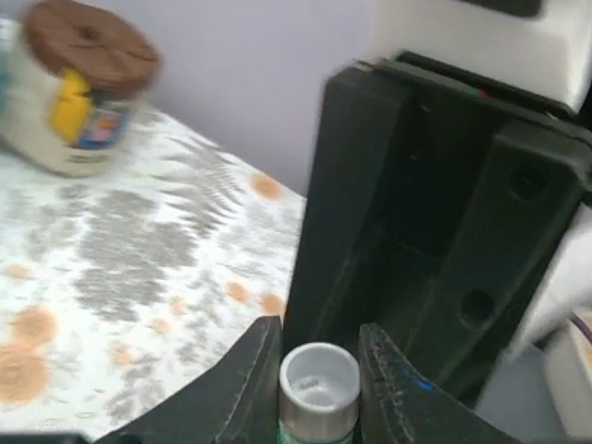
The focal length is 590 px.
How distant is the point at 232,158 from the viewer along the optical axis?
27.97 inches

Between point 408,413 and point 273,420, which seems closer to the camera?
point 408,413

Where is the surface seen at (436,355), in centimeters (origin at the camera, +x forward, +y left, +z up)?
(14.6, -3.5, -3.4)

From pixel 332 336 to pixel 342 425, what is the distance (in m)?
0.035

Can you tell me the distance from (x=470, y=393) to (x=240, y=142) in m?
0.611

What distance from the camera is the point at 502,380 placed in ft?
2.238

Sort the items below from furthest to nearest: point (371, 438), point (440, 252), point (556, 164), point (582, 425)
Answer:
point (582, 425)
point (440, 252)
point (556, 164)
point (371, 438)

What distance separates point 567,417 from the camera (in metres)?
0.673

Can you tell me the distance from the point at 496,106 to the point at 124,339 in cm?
39.6

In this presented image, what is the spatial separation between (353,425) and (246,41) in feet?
1.958

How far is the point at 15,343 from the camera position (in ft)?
1.396

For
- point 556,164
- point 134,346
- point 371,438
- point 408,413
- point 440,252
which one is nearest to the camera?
point 408,413

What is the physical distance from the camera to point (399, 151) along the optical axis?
15.5 cm

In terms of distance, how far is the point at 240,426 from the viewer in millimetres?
81

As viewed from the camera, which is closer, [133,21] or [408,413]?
[408,413]

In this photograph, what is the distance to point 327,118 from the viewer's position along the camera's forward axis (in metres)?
0.155

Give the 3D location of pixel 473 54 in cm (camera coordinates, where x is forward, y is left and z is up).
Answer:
(15.4, -4.6, 4.3)

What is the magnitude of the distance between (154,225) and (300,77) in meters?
0.244

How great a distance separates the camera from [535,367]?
0.732 metres

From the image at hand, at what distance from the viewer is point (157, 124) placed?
680 millimetres

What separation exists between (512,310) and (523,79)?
0.060m

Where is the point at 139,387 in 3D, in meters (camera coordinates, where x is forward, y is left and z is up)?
(0.450, 0.120, -0.127)

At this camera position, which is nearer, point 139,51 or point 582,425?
point 139,51
